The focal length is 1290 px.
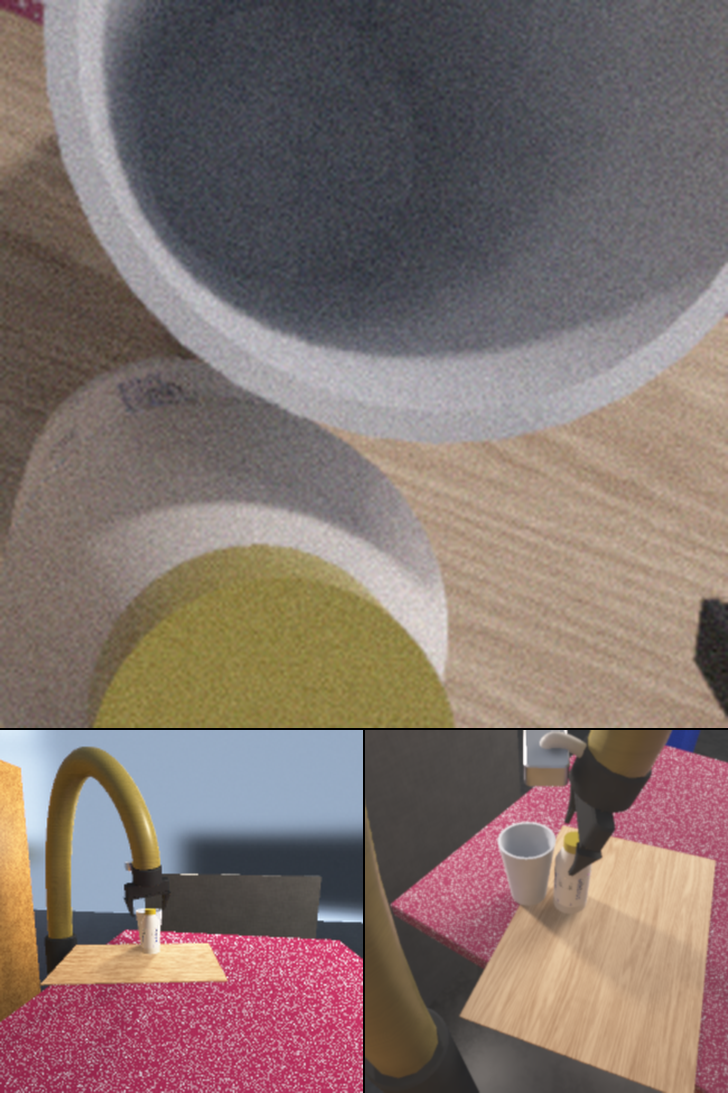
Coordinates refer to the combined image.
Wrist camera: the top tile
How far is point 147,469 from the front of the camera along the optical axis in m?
0.131

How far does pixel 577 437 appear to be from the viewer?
23.6cm

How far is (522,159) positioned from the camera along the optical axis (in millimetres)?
183

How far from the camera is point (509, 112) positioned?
18.7cm

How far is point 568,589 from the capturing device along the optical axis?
237 mm

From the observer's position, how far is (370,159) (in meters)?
0.220
